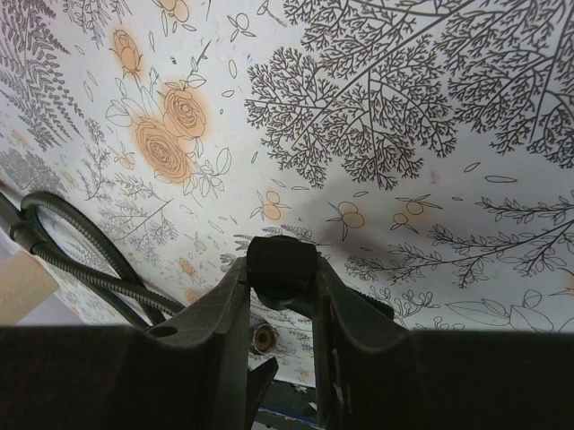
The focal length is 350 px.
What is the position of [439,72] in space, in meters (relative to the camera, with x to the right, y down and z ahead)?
(0.046, -0.045, 0.106)

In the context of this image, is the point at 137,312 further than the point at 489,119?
Yes

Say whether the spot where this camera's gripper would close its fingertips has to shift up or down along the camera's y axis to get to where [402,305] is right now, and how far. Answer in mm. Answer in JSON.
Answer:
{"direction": "down", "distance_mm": 26}

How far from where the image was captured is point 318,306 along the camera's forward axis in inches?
4.52

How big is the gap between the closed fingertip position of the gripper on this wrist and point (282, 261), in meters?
0.025

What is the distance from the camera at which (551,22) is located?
87mm

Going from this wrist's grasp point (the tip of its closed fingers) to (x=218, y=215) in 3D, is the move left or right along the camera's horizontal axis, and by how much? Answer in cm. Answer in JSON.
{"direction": "left", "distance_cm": 4.1}

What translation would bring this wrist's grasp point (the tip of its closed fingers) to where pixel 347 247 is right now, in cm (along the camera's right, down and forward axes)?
(3.2, -0.5, 2.7)

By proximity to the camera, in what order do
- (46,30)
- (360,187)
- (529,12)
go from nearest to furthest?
(529,12), (360,187), (46,30)

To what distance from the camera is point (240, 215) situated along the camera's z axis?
207 mm

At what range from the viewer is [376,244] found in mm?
165

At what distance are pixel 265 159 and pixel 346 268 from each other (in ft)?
0.233

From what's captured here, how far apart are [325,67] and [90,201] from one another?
10.73 inches

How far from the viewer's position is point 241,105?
0.155 metres

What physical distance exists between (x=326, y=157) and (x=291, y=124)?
0.064 feet

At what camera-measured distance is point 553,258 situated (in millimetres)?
124

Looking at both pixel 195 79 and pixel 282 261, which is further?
pixel 195 79

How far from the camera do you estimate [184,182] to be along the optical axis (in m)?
0.216

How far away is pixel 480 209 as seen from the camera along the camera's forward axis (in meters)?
0.127

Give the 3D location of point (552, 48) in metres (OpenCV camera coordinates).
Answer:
(0.068, -0.044, 0.090)

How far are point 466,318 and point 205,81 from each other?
0.162m

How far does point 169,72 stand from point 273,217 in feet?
0.288

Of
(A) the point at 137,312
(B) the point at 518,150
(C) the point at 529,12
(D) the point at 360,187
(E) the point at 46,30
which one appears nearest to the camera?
(C) the point at 529,12

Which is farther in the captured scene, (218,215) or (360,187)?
(218,215)

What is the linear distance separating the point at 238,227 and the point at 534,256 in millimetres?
150

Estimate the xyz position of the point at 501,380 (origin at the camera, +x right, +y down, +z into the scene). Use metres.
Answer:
(0.019, 0.014, 0.031)

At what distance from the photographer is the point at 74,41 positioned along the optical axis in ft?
0.613
